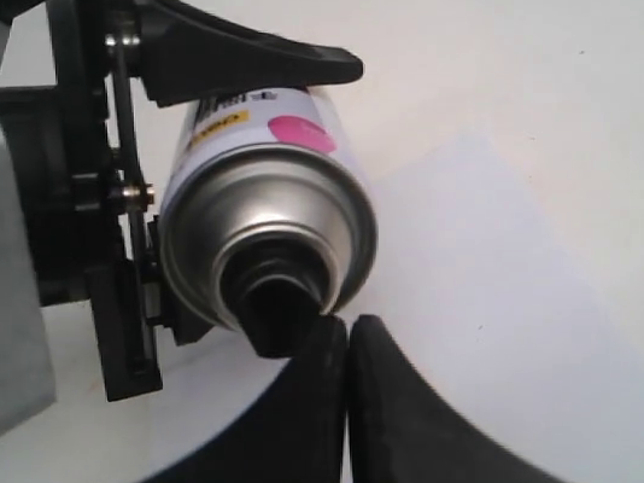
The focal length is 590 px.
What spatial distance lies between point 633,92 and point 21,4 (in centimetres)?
153.1

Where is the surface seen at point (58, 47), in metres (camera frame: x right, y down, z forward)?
(-0.075, -0.055, 0.171)

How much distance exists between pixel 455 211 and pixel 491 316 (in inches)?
2.55

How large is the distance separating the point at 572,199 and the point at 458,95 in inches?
4.22

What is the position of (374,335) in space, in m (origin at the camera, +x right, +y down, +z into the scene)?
(0.009, 0.017, 0.106)

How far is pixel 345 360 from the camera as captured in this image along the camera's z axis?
0.325 feet

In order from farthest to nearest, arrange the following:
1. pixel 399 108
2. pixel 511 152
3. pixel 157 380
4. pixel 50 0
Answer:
pixel 399 108 → pixel 511 152 → pixel 157 380 → pixel 50 0

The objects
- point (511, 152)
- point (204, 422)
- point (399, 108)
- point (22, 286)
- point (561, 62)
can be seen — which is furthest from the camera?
point (399, 108)

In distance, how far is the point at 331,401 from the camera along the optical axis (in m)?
0.084

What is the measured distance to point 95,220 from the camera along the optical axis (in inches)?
7.19

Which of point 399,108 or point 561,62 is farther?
point 399,108

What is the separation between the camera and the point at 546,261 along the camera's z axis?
271mm

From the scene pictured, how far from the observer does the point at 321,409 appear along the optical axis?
0.265 ft

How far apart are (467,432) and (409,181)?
267mm

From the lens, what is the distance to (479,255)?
0.287 metres

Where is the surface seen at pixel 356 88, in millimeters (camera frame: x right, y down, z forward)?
(24, -104, 403)

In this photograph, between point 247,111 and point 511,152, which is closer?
point 247,111

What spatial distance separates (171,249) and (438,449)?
0.354ft

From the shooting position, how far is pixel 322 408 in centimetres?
8.1

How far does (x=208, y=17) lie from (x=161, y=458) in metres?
0.209

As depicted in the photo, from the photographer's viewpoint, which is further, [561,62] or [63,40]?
[561,62]

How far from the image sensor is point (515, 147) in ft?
1.044

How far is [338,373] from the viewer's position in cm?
9.3
